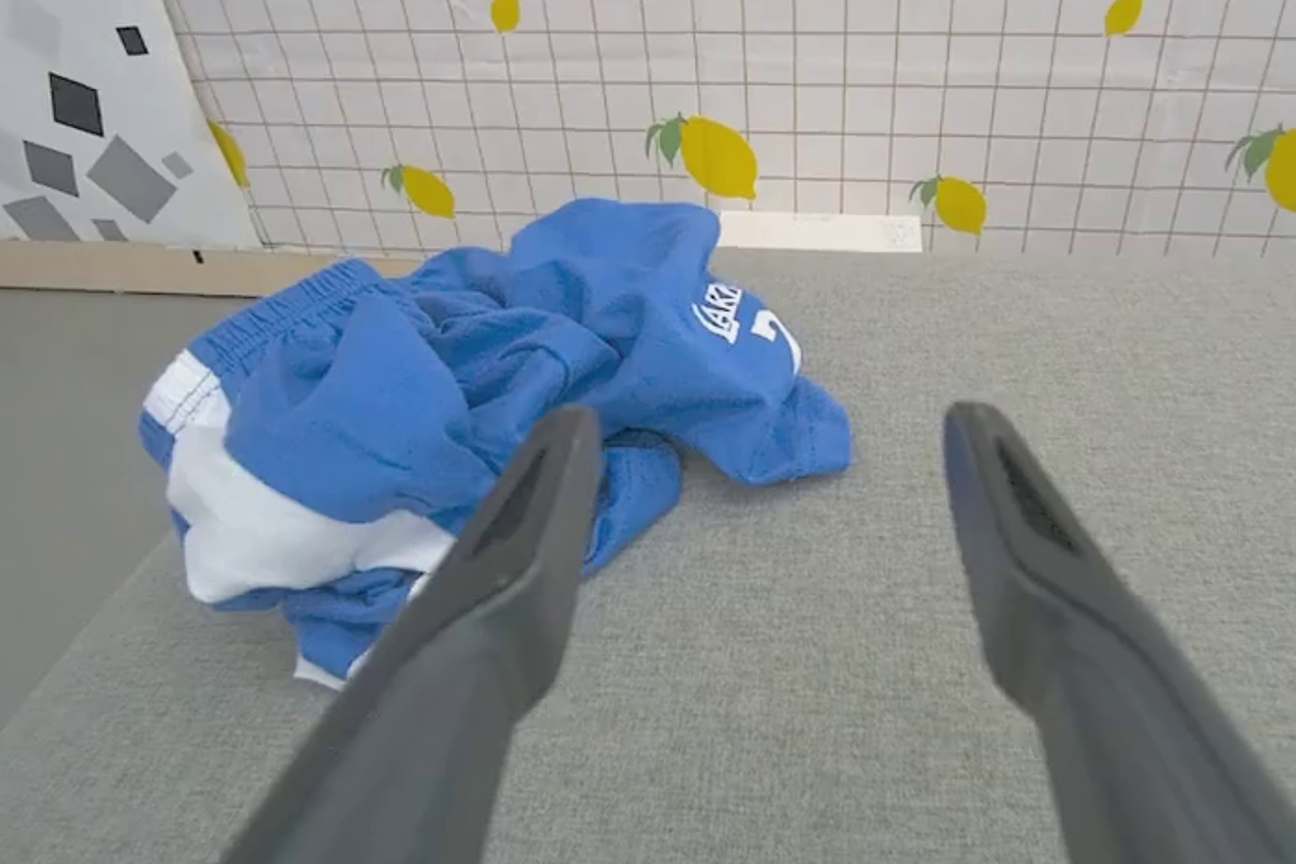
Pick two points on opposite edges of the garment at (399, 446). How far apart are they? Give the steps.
Physical span ≈ 19.5 cm
Endpoints: (183, 539), (753, 297)
Apparent span = √((753 - 183)² + (539 - 297)²) = 619 px
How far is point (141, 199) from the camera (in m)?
1.078
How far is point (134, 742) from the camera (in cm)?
26.6
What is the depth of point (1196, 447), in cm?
31.6
